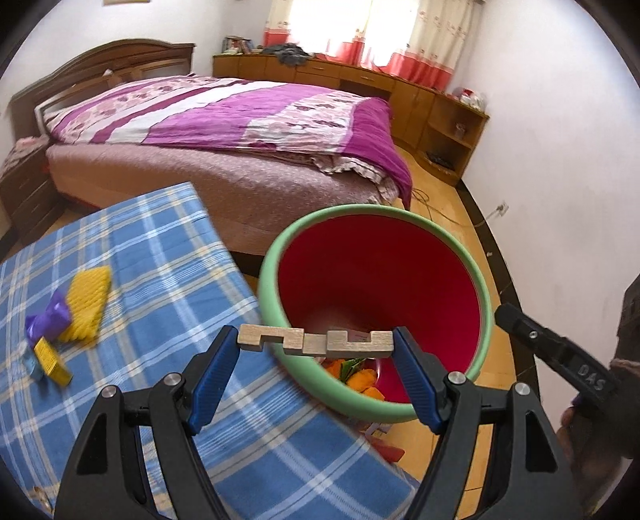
> Which object lies further away from the lens, the orange wad at (x=360, y=378) or pixel (x=112, y=305)?
the orange wad at (x=360, y=378)
> Could you estimate how far pixel (x=221, y=187) is from the camera?
61.5 centimeters
> Pixel (x=237, y=373) — depth?
16.9 centimeters
> Need the closer of the blue checked table at (x=140, y=248) and the bed at (x=240, y=132) to the camera.
the blue checked table
> Pixel (x=195, y=257) vs pixel (x=284, y=468): is the first one farther from the camera? Yes or no?
yes
> between pixel (x=459, y=231) and pixel (x=323, y=433) which is further from camera
pixel (x=459, y=231)
> Please compute the straight-line distance between pixel (x=237, y=373) and the blue checked table at (x=140, y=248).
18.5 centimeters
